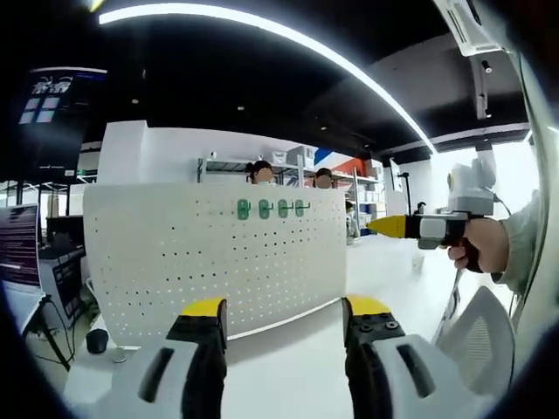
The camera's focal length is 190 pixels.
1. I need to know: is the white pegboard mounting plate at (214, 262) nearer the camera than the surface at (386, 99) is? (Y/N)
Y
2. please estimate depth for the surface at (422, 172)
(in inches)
169.6 inches
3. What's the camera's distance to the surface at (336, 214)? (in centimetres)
56.0 centimetres
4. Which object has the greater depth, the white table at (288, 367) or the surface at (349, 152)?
the surface at (349, 152)
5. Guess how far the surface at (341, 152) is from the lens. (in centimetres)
437.8 centimetres
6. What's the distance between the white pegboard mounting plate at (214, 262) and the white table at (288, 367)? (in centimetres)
26.6 centimetres
